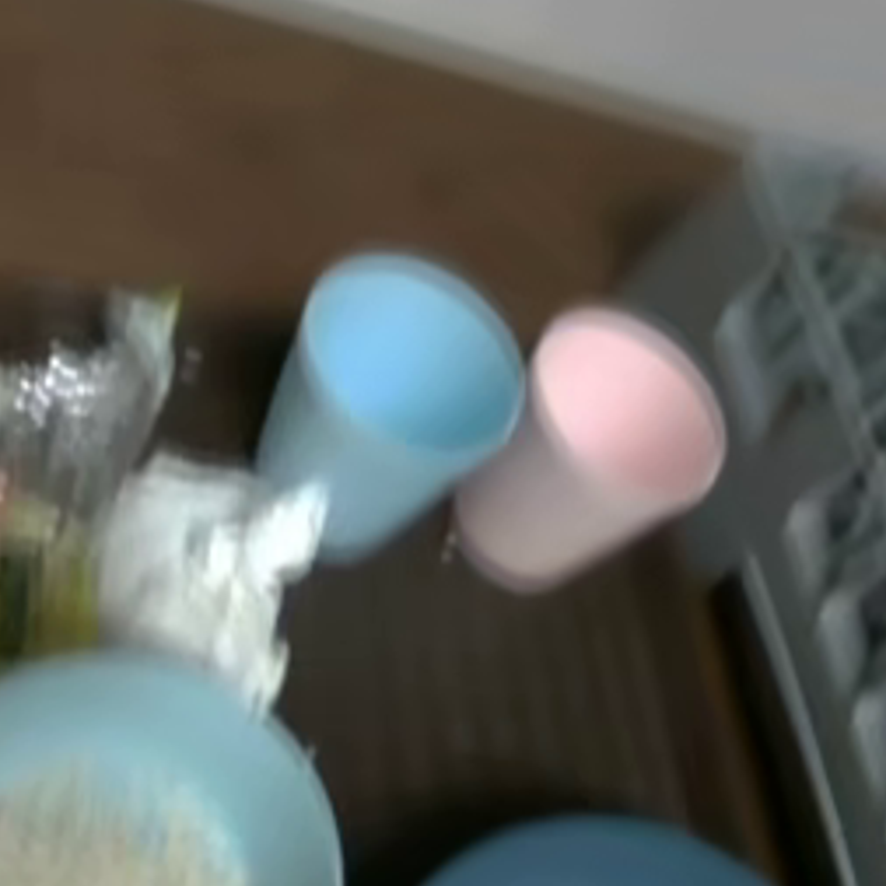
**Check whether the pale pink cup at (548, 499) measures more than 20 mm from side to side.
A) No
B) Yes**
B

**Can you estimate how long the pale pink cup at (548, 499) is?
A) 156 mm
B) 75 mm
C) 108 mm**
C

